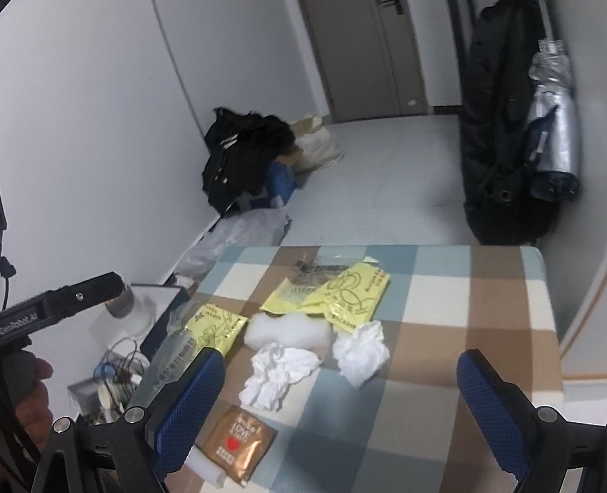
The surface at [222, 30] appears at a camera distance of 4 feet.
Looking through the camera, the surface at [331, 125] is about 8 feet away.
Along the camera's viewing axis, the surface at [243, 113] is 5 feet out.
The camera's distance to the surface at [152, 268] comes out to 4 feet.
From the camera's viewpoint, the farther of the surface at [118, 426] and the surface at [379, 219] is the surface at [379, 219].
